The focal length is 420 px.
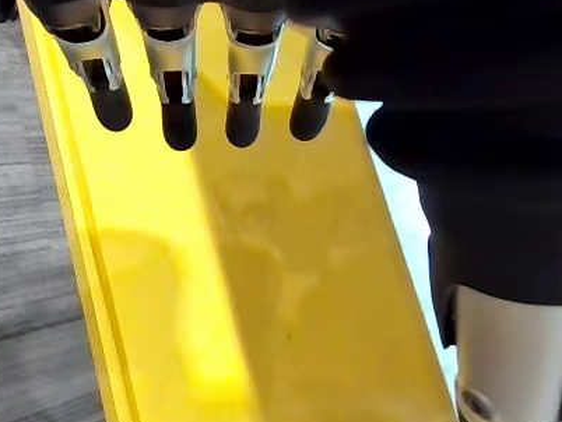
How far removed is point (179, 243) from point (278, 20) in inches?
4.28

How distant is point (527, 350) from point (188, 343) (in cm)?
11.7

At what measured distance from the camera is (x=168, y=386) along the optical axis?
0.149 m

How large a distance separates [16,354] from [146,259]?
1.577 feet

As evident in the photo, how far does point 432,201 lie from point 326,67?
0.027m

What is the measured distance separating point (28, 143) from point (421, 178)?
0.645 meters

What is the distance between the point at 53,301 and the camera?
21.90 inches

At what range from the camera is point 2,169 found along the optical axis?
556mm

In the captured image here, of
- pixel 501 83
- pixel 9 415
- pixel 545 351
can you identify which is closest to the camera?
pixel 501 83

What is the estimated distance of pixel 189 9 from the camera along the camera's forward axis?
0.285 feet

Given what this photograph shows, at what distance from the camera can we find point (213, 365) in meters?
0.165

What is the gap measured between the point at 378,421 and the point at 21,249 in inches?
20.19

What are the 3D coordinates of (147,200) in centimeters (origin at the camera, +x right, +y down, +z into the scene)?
(-5.5, -0.4, 17.3)

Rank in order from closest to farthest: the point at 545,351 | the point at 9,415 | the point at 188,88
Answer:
the point at 545,351
the point at 188,88
the point at 9,415

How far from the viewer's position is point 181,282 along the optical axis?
6.53 inches

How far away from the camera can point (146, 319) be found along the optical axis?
0.151 metres

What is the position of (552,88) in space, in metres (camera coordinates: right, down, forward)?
(0.031, -0.014, 0.049)

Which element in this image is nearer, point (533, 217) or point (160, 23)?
point (533, 217)

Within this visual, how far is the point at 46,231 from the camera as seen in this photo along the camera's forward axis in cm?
57.0

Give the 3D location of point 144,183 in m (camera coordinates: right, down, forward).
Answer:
(-0.057, -0.011, 0.174)

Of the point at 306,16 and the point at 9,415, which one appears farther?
the point at 9,415

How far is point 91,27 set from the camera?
96mm

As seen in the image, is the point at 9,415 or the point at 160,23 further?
the point at 9,415
